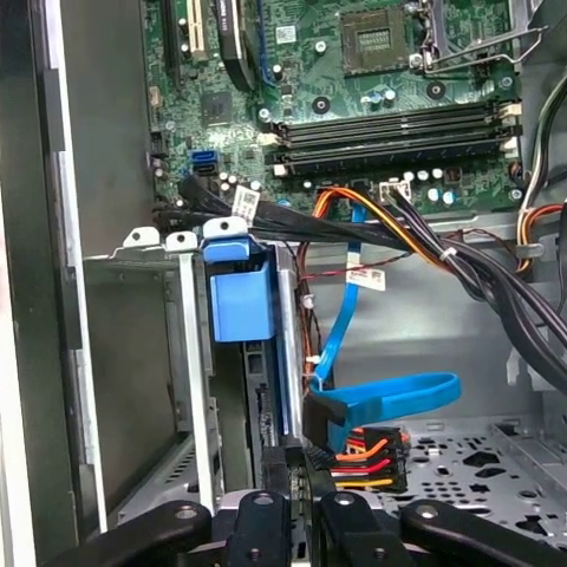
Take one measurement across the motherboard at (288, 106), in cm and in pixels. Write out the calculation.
True size ≈ 24.3 cm
Edges: (149, 106), (519, 106)
Size in the image = 519 - 149 = 370 px
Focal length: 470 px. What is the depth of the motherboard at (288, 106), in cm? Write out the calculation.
Distance from the camera = focal length * true size / size in the image = 470 * 24.3 / 370 = 30.9 cm
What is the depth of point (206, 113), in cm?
32.8
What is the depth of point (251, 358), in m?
0.189
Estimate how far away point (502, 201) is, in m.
0.305
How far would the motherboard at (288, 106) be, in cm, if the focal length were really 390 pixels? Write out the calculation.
Distance from the camera = focal length * true size / size in the image = 390 * 24.3 / 370 = 25.6 cm
